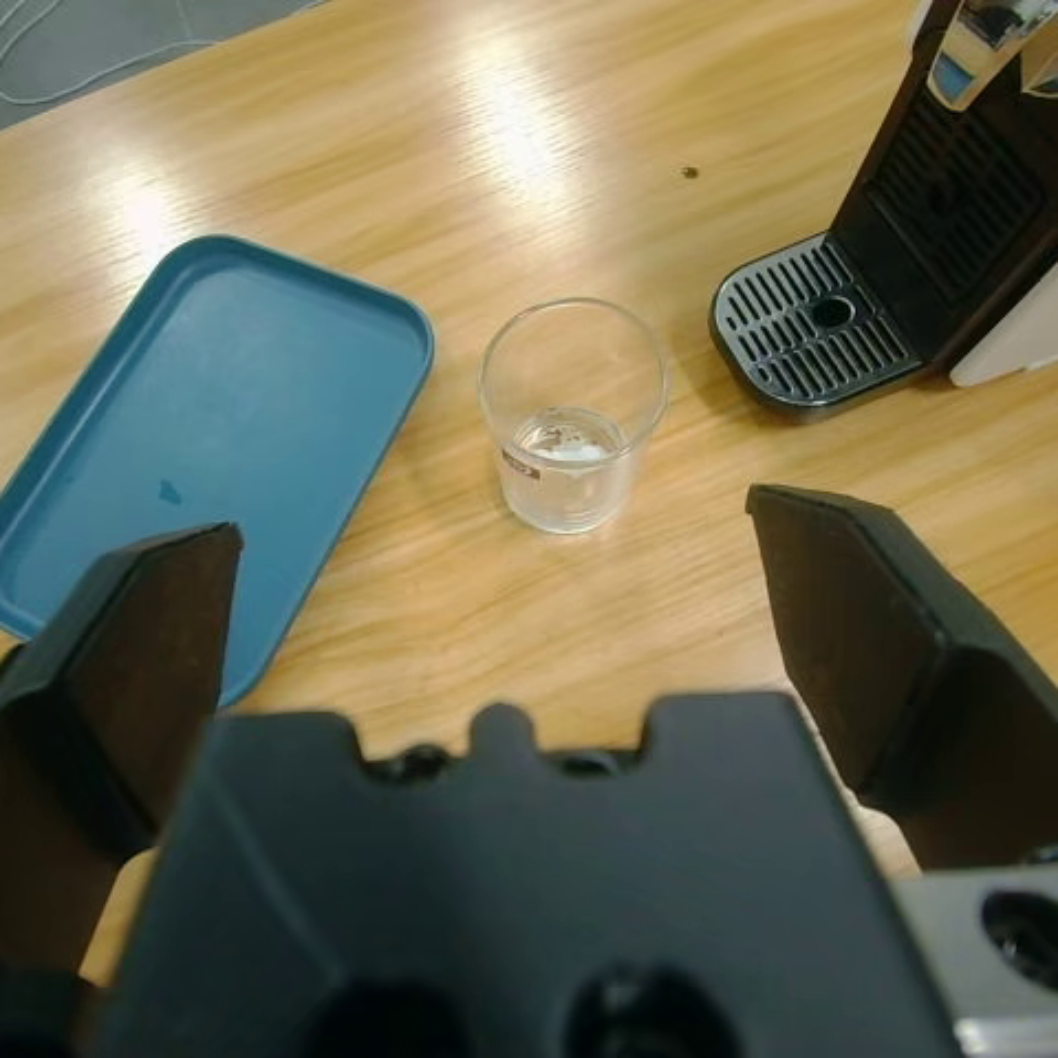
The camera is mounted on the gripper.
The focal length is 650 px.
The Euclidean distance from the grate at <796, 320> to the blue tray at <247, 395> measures 0.278 m.
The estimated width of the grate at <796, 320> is 0.071 m.
